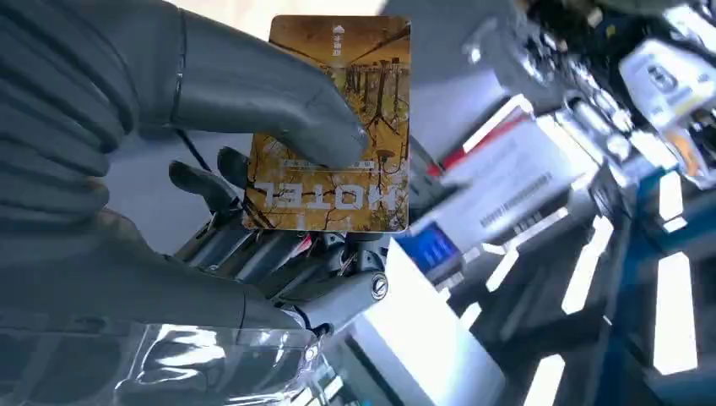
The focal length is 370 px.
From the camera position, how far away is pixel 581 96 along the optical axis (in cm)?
179.4

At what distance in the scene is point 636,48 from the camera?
5.022ft

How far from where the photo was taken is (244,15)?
40.7 cm

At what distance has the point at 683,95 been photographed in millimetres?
1492

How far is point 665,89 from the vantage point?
1.517m

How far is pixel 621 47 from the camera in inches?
60.79

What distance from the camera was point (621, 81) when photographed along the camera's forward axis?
1.623 meters

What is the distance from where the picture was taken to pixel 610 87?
167.2 cm
